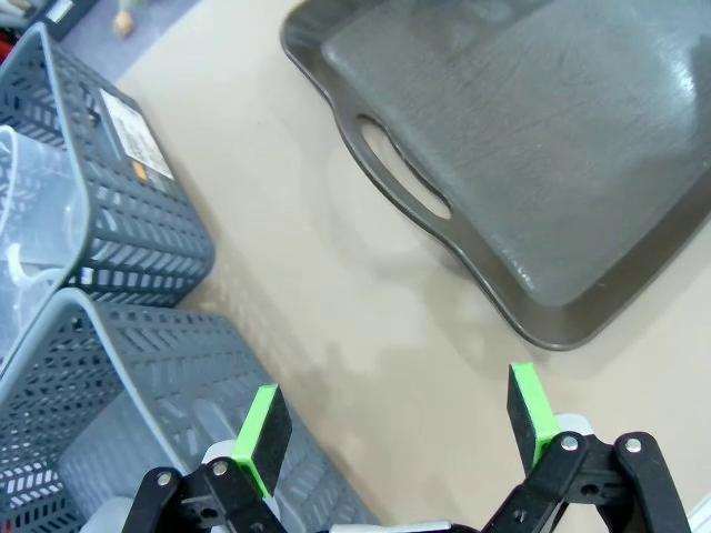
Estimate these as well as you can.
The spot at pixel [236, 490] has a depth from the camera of 0.085 m.
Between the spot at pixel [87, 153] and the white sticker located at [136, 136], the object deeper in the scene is the white sticker located at [136, 136].
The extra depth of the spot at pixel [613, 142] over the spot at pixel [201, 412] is 0.046 m.
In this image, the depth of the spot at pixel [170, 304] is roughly 0.262 m.
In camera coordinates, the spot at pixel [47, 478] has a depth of 0.278 m.
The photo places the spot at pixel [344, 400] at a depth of 0.245 m.
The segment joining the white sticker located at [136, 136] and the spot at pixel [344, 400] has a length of 0.237 m.
